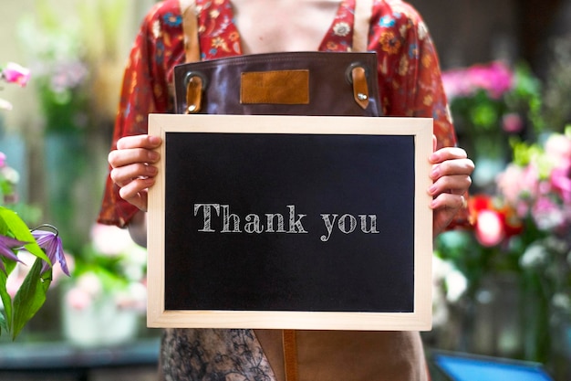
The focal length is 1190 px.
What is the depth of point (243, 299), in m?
1.439
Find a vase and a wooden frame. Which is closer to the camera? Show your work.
Vase: pixel (99, 323), depth: about 255.1 cm
Wooden frame: pixel (295, 317), depth: about 143.3 cm
Comparison: 143.3 < 255.1
Answer: wooden frame
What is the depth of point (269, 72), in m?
1.530
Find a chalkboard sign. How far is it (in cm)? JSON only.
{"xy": [290, 224], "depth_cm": 144.7}
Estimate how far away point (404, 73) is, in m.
1.650
